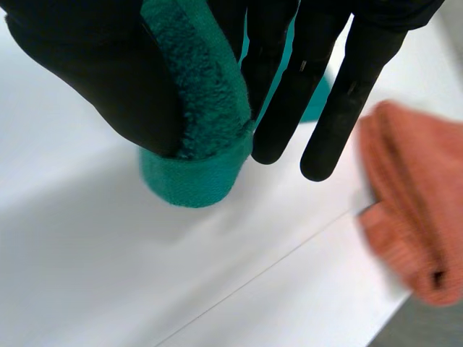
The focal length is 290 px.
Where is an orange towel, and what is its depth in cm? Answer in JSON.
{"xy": [412, 203], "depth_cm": 30.2}
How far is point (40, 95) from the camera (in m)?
0.199
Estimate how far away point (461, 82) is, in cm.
55.1
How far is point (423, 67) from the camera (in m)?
0.500
